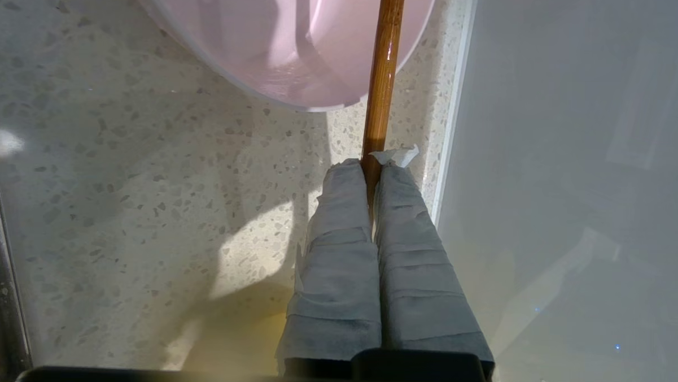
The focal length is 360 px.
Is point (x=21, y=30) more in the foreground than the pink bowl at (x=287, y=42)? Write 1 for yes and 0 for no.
1
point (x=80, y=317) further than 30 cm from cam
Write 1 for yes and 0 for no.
0
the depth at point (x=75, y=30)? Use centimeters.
10.8 cm
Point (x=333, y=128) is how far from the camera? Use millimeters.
188 mm
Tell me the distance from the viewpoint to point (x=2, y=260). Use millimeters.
110 mm
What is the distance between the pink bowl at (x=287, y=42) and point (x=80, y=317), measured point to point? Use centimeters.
13.2 cm
